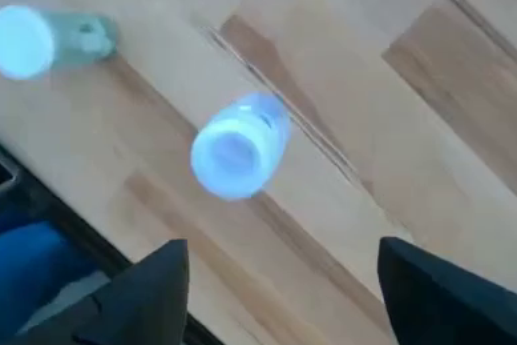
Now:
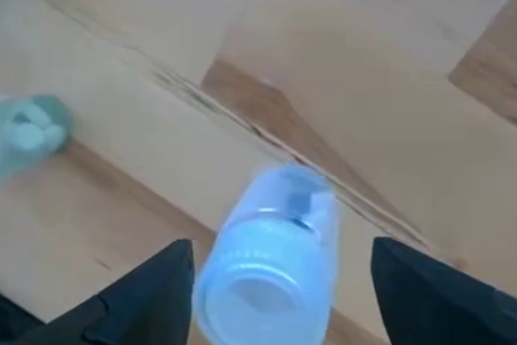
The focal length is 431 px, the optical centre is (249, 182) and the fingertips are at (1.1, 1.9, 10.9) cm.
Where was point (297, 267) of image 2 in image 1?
[258, 139]
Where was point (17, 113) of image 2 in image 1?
[84, 25]
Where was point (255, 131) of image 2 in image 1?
[250, 68]
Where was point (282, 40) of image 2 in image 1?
[279, 9]
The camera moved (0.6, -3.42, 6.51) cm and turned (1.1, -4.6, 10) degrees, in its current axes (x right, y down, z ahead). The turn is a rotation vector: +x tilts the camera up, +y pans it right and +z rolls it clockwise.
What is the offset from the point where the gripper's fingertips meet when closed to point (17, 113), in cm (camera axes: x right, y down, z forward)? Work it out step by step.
Same point in image 1: (84, 25)
Lens distortion: small
Corrected for the turn = (84, 25) rotated by (-1.1, 4.6, -10) degrees = (100, 66)
Shift in x = 100 − 17 = 83 px
Pixels from centre = 100 − 249 = -149 px
Depth = (focal length × move right − pixels from centre × move ahead) / shift = (431 × 0.6 − (-149) × 6.51) / 83 = (258.6 − (-969.99)) / 83 = 1228.59 / 83 = 14.8 cm
Right of the camera = (x − centre x) × depth / focal length = (17 − 249) × 14.8 / 431 = -8.0 cm
Down from the camera = (y − centre y) × depth / focal length = (113 − 182) × 14.8 / 431 = -2.4 cm
Offset = (right, down, depth) − fingertips = (-8.0, -2.4, 14.8) − (1.1, 1.9, 10.9) = (-9.1, -4.3, 3.9) cm
If I closed now, would that point be between the fingertips? no
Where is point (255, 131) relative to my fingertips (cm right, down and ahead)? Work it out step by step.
Same point in image 1: (250, 68)
Lens distortion: small
Corrected for the turn = (250, 68) rotated by (-1.1, 4.6, -10) degrees = (265, 75)
Shift in y = 75 − 131 = -56 px
Pixels from centre = 75 − 182 = -107 px
Depth = (focal length × move down − pixels from centre × move ahead) / shift = (431 × (-3.42) − (-107) × 6.51) / (-56) = (-1474.02 − (-696.57)) / (-56) = -777.45 / (-56) = 13.9 cm
Right of the camera = (x − centre x) × depth / focal length = (255 − 249) × 13.9 / 431 = 0.2 cm
Down from the camera = (y − centre y) × depth / focal length = (131 − 182) × 13.9 / 431 = -1.6 cm
Offset = (right, down, depth) − fingertips = (0.2, -1.6, 13.9) − (1.1, 1.9, 10.9) = (-0.9, -3.5, 3.0) cm
If I closed now, would that point be between the fingertips? no
